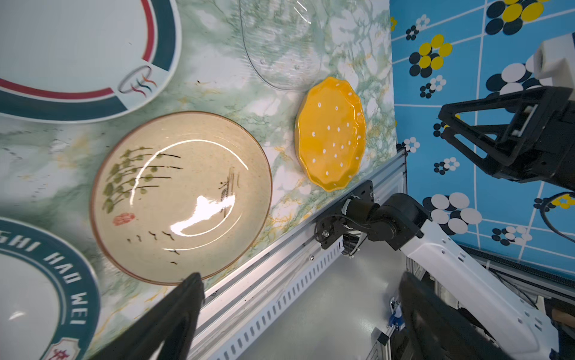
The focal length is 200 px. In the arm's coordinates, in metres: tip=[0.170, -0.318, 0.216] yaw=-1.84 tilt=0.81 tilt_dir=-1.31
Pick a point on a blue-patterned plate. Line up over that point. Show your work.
Blue-patterned plate: at (60, 335)
Where the gripper would land: (186, 202)
Offset right in the image ≈ -0.102 m
Offset up in the image ≈ -0.093 m
Image right, in the arm's axes = (cos(yaw), sin(yaw)) = (cos(-1.84), sin(-1.84)) = (-0.266, -0.964)
Image up, in the arm's axes = (-sin(yaw), cos(yaw)) = (0.964, -0.266)
Move = offset right · image right + offset up · image up = -0.102 · (-0.266, -0.964) + (-0.093) · (0.964, -0.266) = (-0.063, 0.123) m
New position = tip + move = (0.170, -0.318) + (-0.063, 0.123) = (0.107, -0.195) m
Length of the move = √((-0.063)² + 0.123²) = 0.138 m
Lined up to begin with (within 0.02 m)? 0.138 ≥ 0.02, so no
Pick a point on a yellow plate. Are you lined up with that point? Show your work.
Yellow plate: at (330, 123)
Where the gripper would land: (186, 202)
Offset right in the image ≈ 0.250 m
Offset up in the image ≈ 0.102 m
Image right, in the arm's axes = (cos(yaw), sin(yaw)) = (cos(-1.84), sin(-1.84)) = (-0.266, -0.964)
Image up, in the arm's axes = (-sin(yaw), cos(yaw)) = (0.964, -0.266)
Move = offset right · image right + offset up · image up = 0.250 · (-0.266, -0.964) + 0.102 · (0.964, -0.266) = (0.032, -0.268) m
New position = tip + move = (0.170, -0.318) + (0.032, -0.268) = (0.202, -0.586) m
Length of the move = √(0.032² + (-0.268)²) = 0.270 m
Lined up (within 0.02 m)? 0.270 ≥ 0.02, so no
